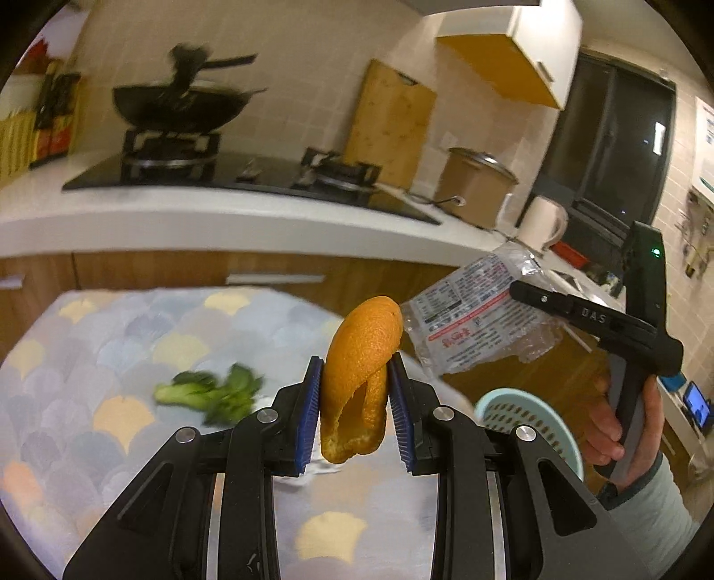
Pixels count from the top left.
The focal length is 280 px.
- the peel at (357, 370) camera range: 10.3 centimeters
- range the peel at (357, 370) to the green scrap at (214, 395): 15.2 centimeters
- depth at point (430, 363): 25.6 centimeters
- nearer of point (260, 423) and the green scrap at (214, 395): point (260, 423)
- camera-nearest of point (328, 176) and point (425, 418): point (425, 418)
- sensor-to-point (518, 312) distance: 22.2 centimeters
